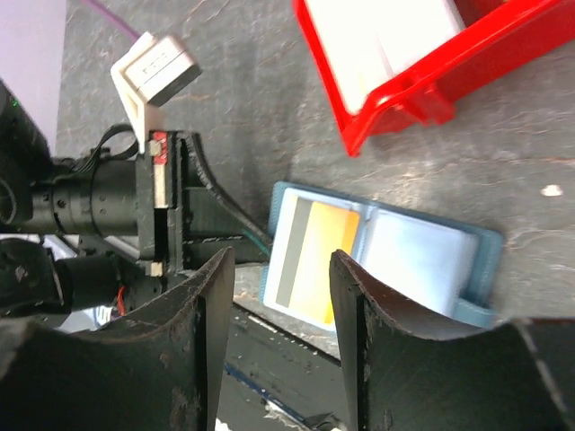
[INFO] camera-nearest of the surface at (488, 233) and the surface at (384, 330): the surface at (384, 330)
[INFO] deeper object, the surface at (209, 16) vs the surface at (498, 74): the surface at (209, 16)
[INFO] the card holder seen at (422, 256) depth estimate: 210 millimeters
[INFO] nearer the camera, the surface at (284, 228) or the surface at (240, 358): the surface at (284, 228)
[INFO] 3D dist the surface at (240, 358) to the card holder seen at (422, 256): 199 millimeters
